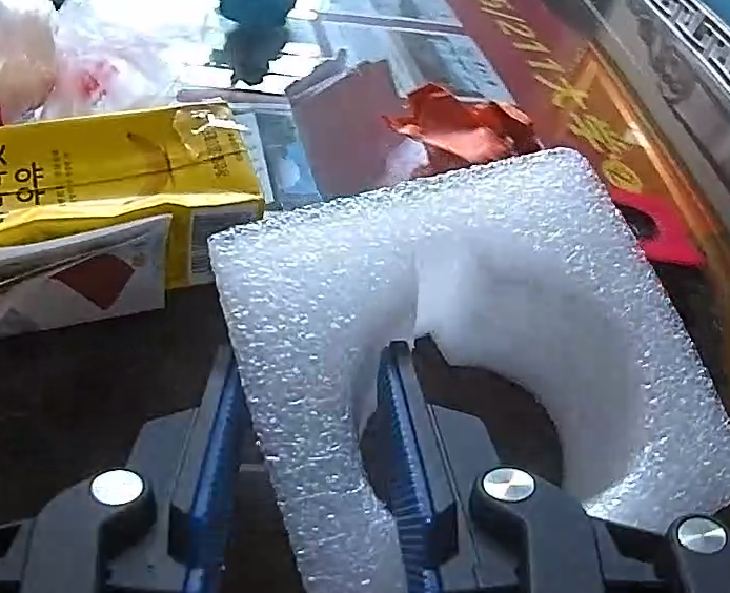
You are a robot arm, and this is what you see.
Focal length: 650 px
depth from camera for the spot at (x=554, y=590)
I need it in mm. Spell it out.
sixty-five millimetres

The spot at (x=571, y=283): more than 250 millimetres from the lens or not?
no

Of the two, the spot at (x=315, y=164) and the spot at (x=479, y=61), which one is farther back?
the spot at (x=479, y=61)

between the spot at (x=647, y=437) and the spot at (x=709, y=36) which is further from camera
the spot at (x=709, y=36)

